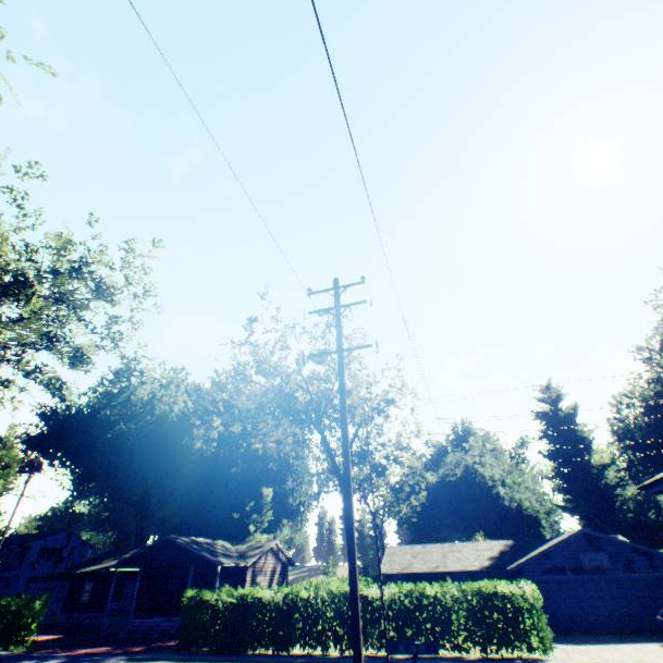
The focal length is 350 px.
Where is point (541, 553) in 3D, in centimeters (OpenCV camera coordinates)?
(1494, 1587, 2529)

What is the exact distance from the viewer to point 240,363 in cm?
4185

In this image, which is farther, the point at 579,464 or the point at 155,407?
the point at 155,407

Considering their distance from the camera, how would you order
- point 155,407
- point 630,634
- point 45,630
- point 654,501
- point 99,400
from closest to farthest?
point 630,634 < point 45,630 < point 155,407 < point 99,400 < point 654,501

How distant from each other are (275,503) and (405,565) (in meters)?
44.2

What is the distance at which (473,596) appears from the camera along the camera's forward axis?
17886 millimetres

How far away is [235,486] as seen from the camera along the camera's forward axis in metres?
57.4

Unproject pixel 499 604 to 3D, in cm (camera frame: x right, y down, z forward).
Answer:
(820, 1344, 1742)

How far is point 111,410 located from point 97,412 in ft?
8.19

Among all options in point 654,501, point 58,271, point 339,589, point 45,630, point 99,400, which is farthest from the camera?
point 654,501

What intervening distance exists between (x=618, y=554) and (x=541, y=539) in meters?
10.1

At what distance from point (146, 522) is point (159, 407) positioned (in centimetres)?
1956

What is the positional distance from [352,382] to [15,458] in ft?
129

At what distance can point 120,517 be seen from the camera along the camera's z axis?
6174 centimetres

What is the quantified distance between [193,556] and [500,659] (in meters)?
23.6

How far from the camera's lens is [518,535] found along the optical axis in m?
56.3

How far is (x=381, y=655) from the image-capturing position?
60.0 feet

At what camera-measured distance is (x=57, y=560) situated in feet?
169

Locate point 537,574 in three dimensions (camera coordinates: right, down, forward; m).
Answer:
(14.55, 17.25, 25.16)

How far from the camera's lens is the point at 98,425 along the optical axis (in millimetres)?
52734

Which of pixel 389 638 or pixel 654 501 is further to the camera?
pixel 654 501

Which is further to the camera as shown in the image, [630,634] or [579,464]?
[579,464]

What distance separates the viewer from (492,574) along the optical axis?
29.7m
